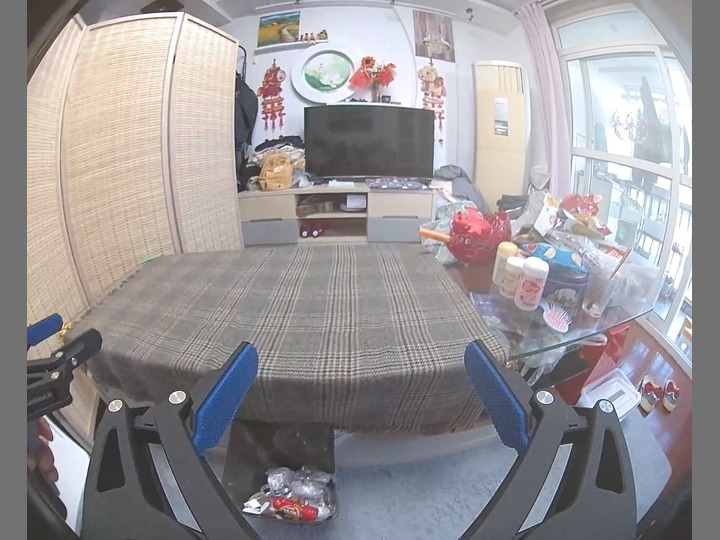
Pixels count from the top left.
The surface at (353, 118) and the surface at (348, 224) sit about 0.9 m from each other.
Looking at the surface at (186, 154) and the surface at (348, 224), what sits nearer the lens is the surface at (186, 154).
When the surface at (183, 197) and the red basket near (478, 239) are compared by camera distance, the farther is the surface at (183, 197).
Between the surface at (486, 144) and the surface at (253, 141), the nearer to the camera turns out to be the surface at (486, 144).
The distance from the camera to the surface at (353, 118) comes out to 1.8 m.
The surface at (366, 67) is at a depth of 1.6 m.
